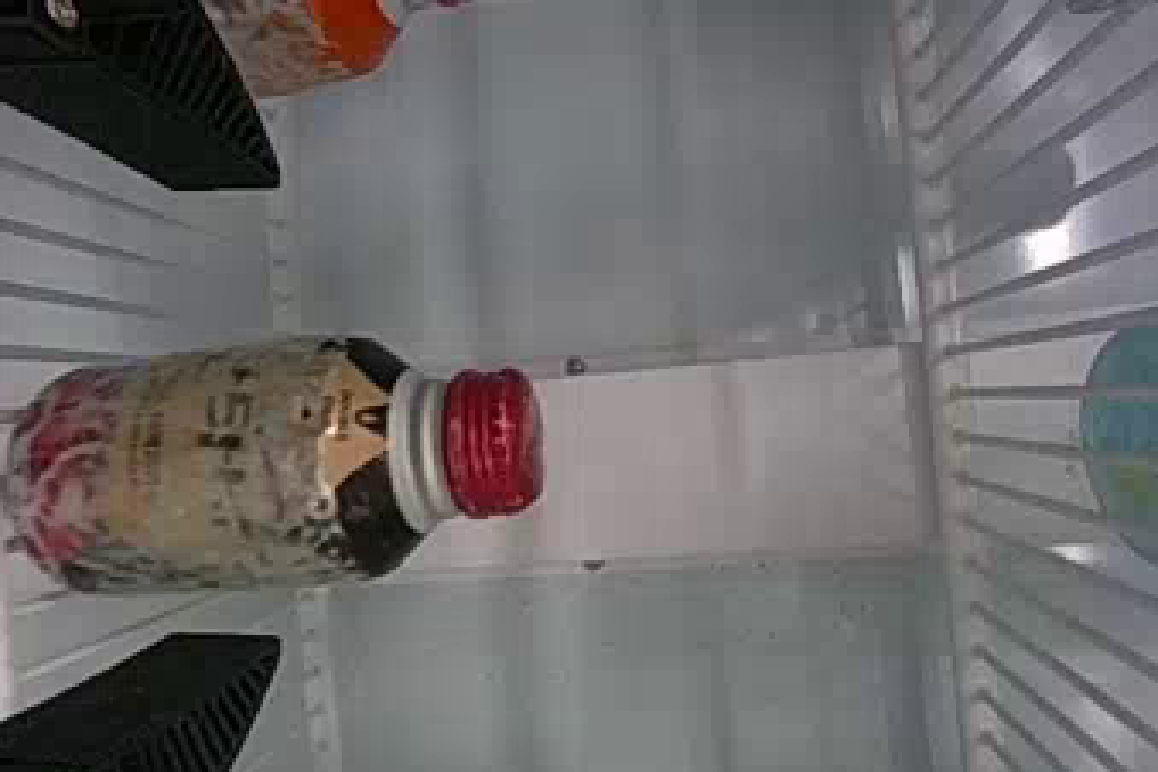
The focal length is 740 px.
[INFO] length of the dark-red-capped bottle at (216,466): 5.2 inches
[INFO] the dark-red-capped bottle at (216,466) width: 2.4 inches
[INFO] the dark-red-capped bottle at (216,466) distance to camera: 6.8 inches
